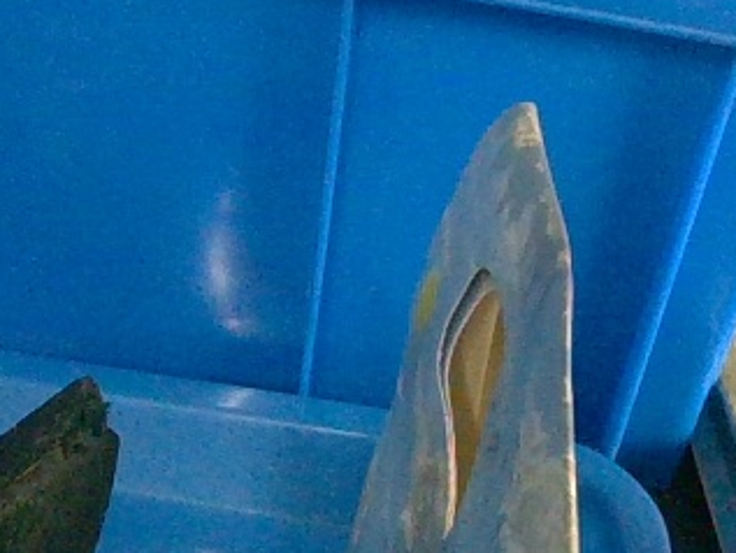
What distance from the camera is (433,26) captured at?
22.9 centimetres

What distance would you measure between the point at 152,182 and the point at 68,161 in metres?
0.02

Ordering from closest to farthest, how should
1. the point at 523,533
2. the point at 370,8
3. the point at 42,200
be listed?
the point at 523,533 < the point at 370,8 < the point at 42,200

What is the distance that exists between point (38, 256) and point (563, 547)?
0.23 m

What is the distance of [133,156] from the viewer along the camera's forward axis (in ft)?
0.85

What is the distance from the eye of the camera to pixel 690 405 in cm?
29.0

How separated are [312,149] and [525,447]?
6.61 inches

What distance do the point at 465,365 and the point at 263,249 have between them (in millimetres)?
138

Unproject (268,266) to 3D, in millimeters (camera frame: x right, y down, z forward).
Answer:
(-29, -3, 274)

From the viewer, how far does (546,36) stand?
0.23 meters

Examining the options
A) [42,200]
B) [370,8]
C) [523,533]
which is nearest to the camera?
[523,533]

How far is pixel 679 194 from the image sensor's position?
246mm

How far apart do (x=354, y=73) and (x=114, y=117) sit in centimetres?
6.8

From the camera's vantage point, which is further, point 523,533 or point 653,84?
point 653,84

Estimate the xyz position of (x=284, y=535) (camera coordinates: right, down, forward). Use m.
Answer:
(-0.024, 0.076, 0.282)

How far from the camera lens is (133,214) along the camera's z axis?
0.27 meters

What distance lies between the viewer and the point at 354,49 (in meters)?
0.23

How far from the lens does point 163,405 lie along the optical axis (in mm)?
290

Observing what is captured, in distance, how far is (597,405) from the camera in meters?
0.28

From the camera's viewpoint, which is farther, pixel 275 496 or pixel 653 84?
pixel 275 496

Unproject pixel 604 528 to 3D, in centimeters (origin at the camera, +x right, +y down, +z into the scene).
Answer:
(6.6, 7.0, 26.0)

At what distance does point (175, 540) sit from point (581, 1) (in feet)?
0.62
